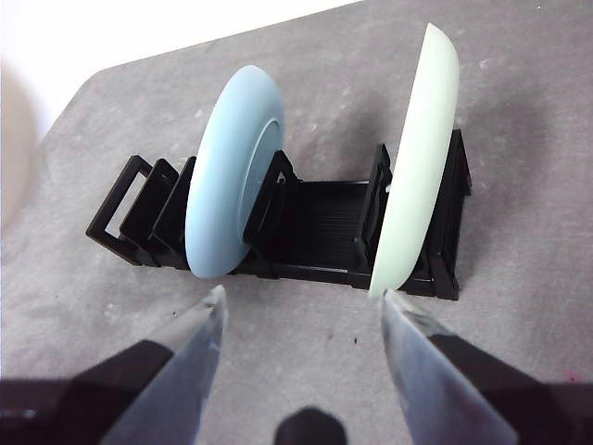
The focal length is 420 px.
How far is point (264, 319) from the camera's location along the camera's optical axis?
0.418m

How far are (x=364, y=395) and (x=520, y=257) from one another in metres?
0.170

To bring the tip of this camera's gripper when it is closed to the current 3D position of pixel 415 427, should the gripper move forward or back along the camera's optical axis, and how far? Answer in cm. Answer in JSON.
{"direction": "back", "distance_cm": 3.0}

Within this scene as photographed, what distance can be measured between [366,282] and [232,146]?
17.1cm

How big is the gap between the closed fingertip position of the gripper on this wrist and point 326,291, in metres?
0.276

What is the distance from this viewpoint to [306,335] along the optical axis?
388mm

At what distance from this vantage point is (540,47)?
0.457 metres

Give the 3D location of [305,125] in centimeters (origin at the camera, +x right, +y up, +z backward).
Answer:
(0.2, 12.8, -55.8)

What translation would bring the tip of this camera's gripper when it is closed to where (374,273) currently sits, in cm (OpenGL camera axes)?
(4.4, -0.7, -12.5)

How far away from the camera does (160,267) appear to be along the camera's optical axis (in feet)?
1.723

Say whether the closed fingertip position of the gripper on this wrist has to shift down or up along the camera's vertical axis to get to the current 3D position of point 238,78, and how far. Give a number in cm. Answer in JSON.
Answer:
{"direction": "up", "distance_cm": 13.8}

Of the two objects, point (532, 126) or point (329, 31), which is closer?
point (532, 126)

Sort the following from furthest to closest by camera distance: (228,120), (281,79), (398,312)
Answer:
(281,79), (228,120), (398,312)

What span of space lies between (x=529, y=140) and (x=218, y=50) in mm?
585

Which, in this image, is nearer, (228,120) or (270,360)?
(228,120)

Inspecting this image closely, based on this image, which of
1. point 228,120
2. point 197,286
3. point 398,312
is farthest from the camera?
point 197,286

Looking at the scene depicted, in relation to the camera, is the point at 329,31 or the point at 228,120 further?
the point at 329,31

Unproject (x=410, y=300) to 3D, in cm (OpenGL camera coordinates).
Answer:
(9.3, -7.0, -36.5)

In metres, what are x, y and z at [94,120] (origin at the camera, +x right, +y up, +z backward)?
(-0.417, 0.200, -0.839)

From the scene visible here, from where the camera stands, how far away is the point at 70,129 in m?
0.865

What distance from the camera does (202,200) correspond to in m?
0.304

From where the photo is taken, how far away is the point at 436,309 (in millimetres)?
352

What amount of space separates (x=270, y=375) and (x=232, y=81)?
0.842 feet

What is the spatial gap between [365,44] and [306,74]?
3.71 inches

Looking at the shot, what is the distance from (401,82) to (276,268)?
0.286 meters

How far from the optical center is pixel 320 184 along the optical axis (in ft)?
1.509

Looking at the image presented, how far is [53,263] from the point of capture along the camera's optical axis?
0.625m
